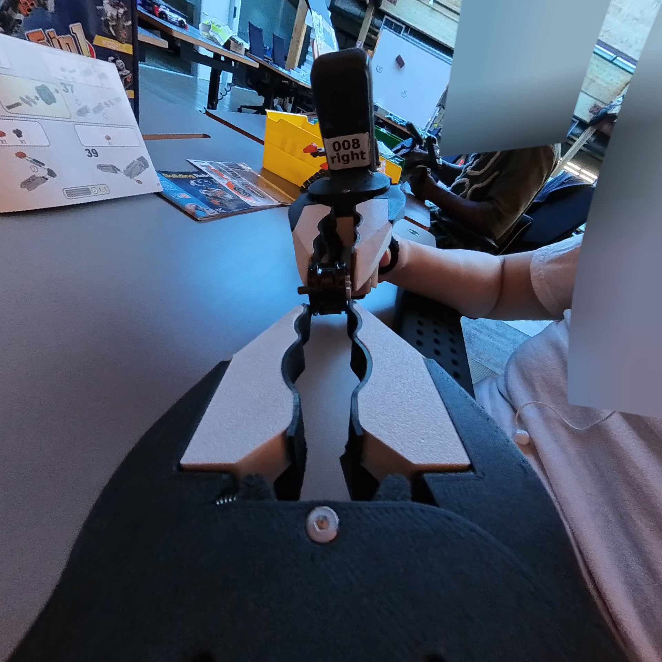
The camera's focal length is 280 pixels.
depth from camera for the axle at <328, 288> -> around 14.5 centimeters
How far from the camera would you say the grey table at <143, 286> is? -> around 24.9 centimeters
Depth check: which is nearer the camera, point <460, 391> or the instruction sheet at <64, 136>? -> point <460, 391>
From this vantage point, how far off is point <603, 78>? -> around 437.7 centimeters
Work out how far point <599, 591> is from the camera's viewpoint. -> around 17.0 centimeters
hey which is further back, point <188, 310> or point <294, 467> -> point <188, 310>
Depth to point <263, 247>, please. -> around 37.5 centimeters
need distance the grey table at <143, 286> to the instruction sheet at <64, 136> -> around 17.4 centimeters
